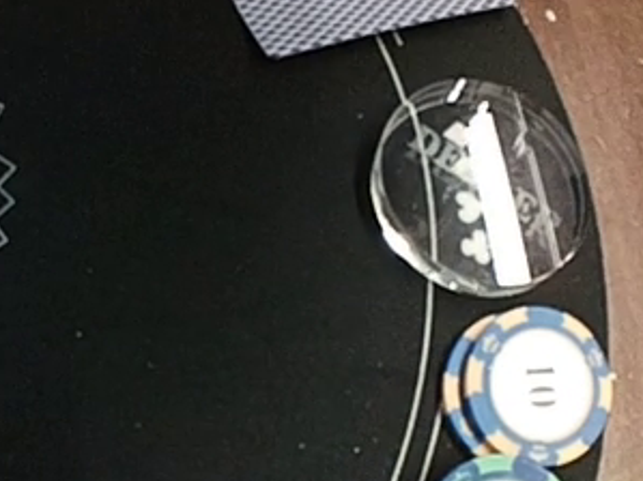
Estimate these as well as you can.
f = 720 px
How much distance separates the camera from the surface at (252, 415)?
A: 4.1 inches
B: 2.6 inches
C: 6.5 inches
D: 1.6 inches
C

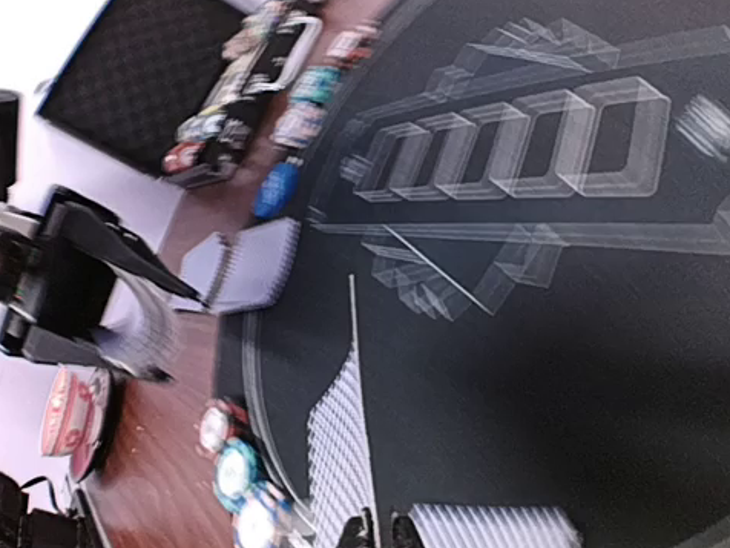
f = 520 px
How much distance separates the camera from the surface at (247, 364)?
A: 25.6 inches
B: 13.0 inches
B

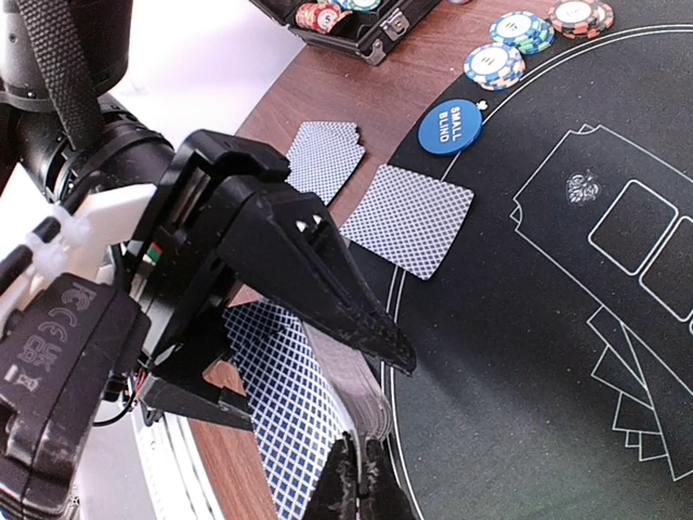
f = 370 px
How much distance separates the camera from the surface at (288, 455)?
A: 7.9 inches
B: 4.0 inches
B

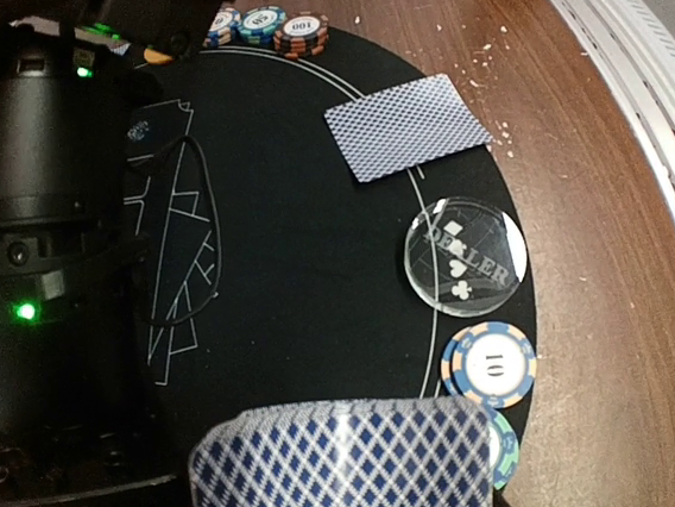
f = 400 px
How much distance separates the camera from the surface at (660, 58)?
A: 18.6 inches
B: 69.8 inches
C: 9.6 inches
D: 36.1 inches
C

